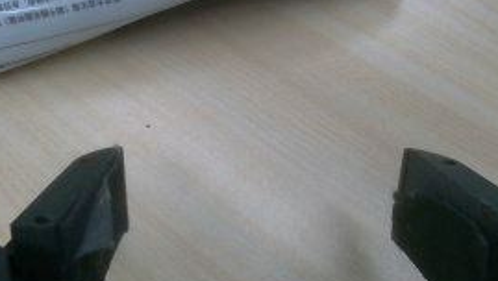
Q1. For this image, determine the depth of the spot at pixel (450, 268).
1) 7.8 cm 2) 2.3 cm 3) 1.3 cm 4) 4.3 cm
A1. 1

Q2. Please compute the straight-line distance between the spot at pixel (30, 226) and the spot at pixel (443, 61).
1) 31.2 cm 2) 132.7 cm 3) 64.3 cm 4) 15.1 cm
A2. 4

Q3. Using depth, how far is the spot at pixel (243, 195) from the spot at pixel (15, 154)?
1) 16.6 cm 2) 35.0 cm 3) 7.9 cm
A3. 3

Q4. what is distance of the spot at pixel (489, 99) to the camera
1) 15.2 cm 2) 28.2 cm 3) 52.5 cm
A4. 1

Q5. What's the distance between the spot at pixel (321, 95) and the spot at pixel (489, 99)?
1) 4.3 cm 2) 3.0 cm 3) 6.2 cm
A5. 3

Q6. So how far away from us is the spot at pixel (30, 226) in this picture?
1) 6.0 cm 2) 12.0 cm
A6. 1

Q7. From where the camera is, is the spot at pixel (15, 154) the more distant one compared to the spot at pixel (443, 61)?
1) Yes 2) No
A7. 2

